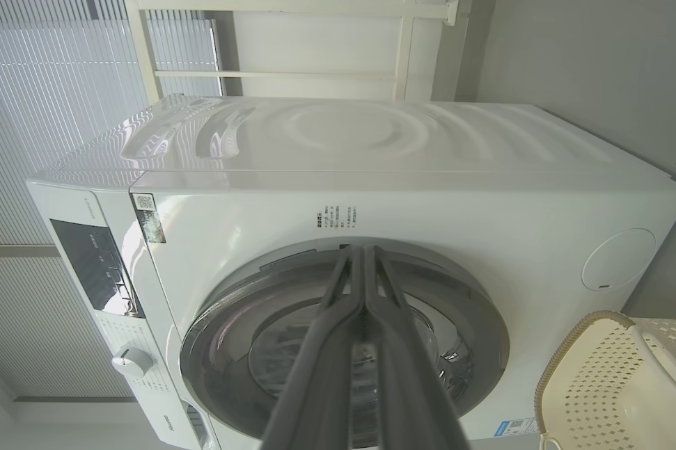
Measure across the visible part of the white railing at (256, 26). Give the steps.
Real size ≈ 90.4 cm
Edge pixels: (129, 26), (413, 26)
Size in pixels = 413 - 129 = 284 px
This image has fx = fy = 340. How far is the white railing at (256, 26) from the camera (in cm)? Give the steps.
Distance = focal length × real size / size in pixels = 340 × 90.4 / 284 = 108.2 cm
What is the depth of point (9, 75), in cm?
125.2
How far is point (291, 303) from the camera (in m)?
0.425
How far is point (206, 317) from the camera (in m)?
0.408
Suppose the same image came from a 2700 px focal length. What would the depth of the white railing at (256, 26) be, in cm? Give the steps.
Distance = focal length × real size / size in pixels = 2700 × 90.4 / 284 = 859.4 cm
